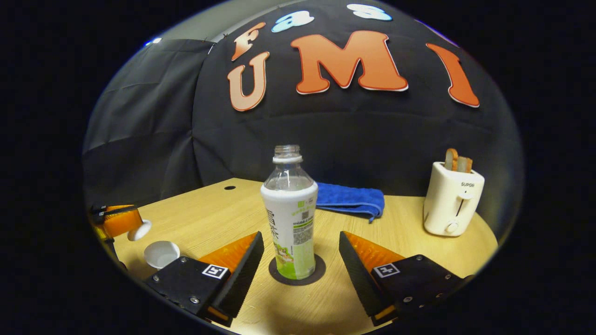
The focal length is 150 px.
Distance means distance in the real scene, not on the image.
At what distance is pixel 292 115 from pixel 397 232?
0.49 m

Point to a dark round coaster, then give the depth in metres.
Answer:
[275,275], 0.177 metres

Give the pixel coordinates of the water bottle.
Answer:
(290, 218)

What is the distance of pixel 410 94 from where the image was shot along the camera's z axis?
26.2 centimetres

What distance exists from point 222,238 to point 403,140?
541mm

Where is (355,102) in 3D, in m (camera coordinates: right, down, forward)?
(0.161, -0.222, 0.356)

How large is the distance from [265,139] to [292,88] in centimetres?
24.6

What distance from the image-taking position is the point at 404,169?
14.09 inches

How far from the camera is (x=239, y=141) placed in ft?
2.08

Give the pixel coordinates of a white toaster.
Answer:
(451, 197)

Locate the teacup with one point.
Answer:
(161, 254)

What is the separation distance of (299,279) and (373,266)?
0.504 feet

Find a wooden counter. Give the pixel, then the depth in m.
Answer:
[200, 218], 0.348 m

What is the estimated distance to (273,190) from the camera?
0.430ft

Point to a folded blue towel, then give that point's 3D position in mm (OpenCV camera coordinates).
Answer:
[351, 197], at (146, 83, 389)

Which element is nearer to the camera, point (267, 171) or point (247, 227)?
point (247, 227)

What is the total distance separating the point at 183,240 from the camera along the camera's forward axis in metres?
0.23

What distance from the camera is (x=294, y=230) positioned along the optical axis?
138 millimetres

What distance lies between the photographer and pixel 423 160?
0.32 meters

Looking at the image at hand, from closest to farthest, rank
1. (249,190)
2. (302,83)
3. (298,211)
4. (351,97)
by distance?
1. (298,211)
2. (351,97)
3. (302,83)
4. (249,190)

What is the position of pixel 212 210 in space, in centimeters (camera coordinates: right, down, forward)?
(-28.5, 14.2, 41.0)

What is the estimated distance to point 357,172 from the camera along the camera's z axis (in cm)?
43.8
